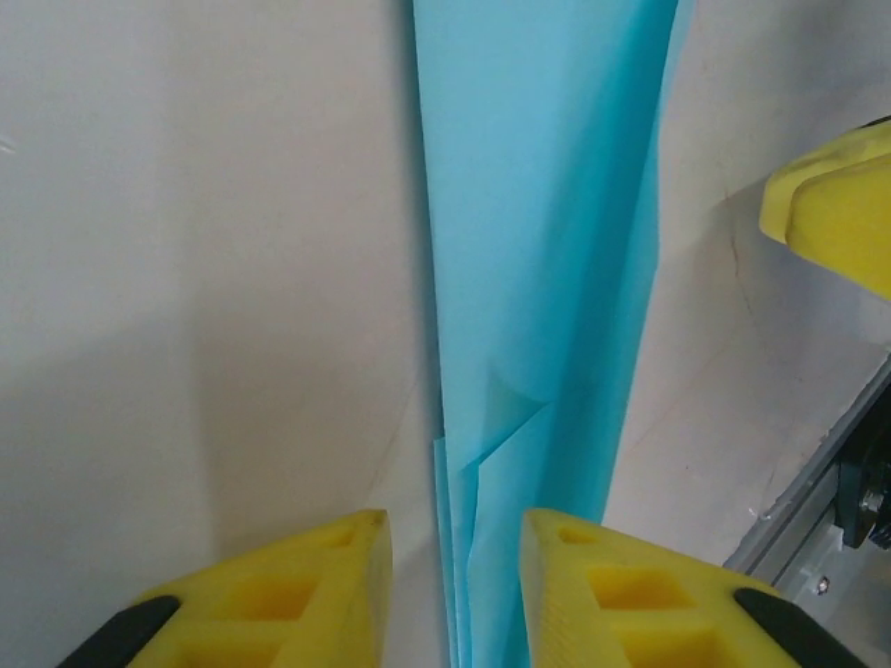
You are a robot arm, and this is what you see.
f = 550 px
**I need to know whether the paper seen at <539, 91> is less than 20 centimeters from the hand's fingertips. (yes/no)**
yes

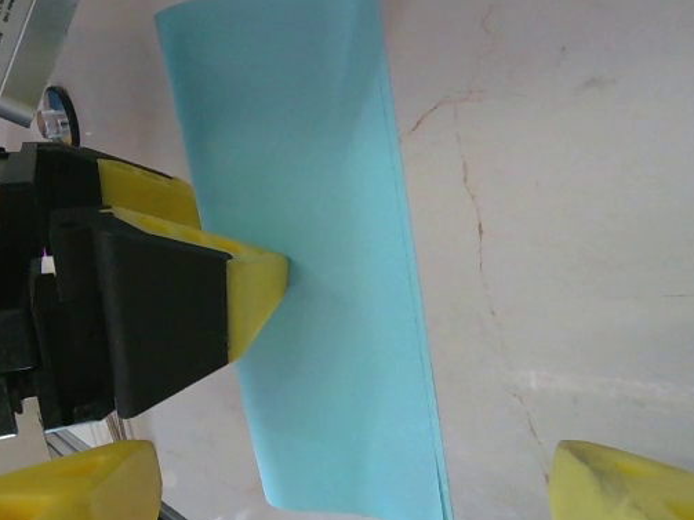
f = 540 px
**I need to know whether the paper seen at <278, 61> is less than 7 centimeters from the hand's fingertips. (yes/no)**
no

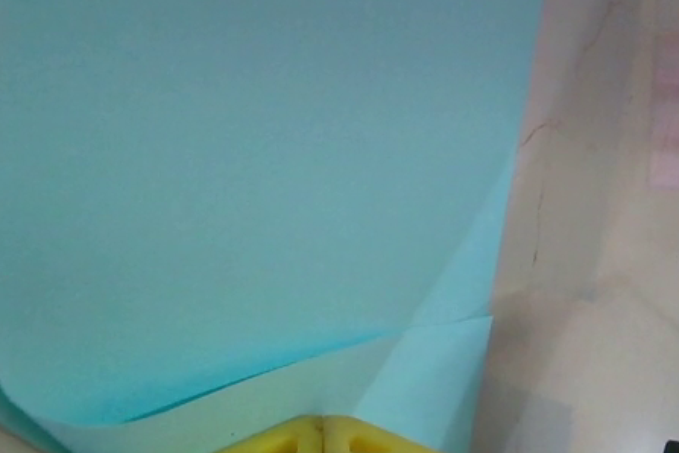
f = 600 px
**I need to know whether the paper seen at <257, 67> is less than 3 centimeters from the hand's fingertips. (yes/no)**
no

